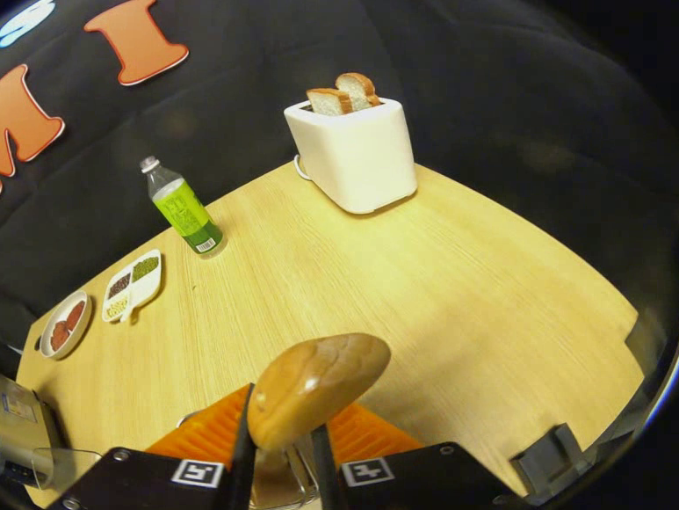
ok so the spot at x=182, y=297 and the pale desk at pixel x=462, y=294, which one is further away from the camera in this shot
Tell me briefly. Answer: The spot at x=182, y=297 is further.
Camera-to-spot at x=283, y=270 range? Tell me briefly. Answer: Roughly 38.1 centimetres.
Find the real distance, not the image one, between the pale desk at pixel x=462, y=294 and the spot at x=460, y=297. Tell me briefly. Answer: The distance is about 0.6 centimetres.
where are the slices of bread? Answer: they're sticking out of the top of the white toaster.
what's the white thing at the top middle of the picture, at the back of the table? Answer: it's a toaster.
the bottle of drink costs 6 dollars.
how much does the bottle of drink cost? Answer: it costs 6 dollars.
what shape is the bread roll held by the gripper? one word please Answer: oval
